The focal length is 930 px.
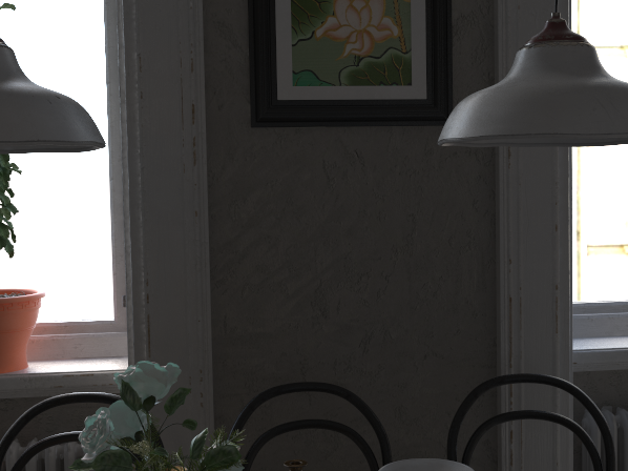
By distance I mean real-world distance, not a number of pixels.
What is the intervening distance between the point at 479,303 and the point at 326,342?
0.42 m

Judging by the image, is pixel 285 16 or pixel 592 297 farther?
pixel 592 297

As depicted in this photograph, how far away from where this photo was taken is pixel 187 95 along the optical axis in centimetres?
231

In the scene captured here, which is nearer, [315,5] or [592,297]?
[315,5]

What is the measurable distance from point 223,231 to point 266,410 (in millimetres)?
473

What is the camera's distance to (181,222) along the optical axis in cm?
232

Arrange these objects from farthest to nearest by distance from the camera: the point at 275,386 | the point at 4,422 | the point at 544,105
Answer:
1. the point at 4,422
2. the point at 275,386
3. the point at 544,105

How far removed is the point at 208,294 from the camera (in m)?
2.33

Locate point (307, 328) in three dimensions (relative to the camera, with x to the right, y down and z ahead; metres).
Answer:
(-0.02, 0.24, 2.40)

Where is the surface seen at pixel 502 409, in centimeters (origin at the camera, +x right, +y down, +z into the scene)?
(50, 46, 242)

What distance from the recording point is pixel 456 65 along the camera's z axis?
7.87 ft

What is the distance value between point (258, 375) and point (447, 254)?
582 mm

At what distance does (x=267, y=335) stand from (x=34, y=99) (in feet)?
3.98

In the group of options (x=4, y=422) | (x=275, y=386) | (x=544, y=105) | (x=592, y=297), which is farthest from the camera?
(x=592, y=297)

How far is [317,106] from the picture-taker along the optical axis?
7.74ft

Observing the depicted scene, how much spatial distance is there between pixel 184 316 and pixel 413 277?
23.5 inches

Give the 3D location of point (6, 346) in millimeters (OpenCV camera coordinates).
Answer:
(-819, 296, 2511)

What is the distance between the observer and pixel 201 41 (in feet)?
7.54

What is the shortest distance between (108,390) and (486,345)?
3.37ft

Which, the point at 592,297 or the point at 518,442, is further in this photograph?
the point at 592,297

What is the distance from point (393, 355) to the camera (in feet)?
7.95

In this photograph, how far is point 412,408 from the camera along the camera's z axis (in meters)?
2.43

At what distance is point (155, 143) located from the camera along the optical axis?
7.57ft
